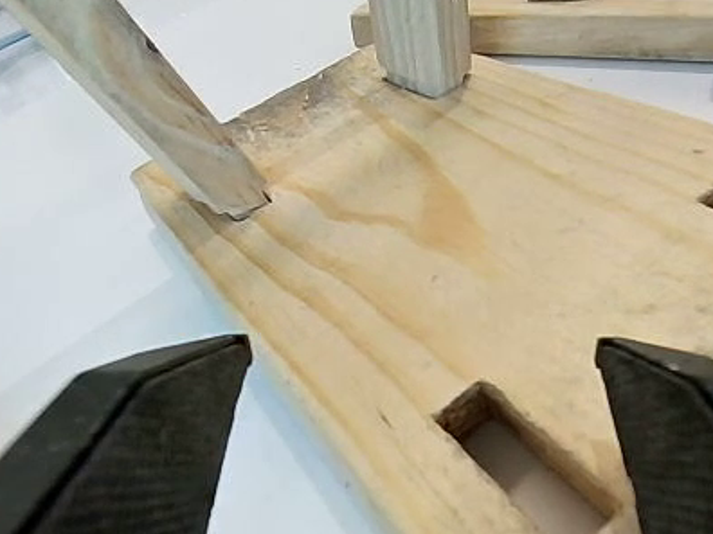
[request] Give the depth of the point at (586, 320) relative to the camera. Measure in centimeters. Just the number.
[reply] 11.5
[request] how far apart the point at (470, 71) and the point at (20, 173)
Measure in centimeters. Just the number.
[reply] 26.0
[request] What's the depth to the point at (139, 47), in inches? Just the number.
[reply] 6.1
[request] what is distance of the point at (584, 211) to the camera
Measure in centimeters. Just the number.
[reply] 14.1
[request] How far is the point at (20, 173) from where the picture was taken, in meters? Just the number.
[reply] 0.333
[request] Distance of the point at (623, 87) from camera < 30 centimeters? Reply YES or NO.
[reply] YES.
